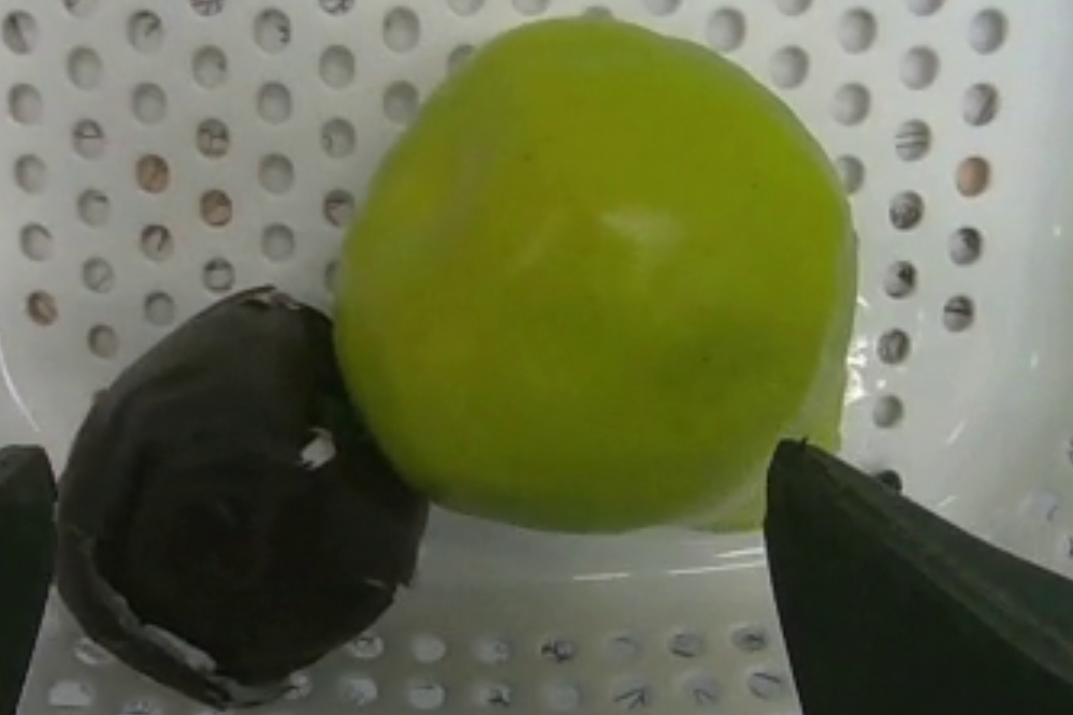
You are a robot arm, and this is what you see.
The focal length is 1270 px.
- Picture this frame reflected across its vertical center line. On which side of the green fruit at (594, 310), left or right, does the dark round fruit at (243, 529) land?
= right
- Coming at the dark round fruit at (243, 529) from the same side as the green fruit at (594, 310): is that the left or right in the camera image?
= right
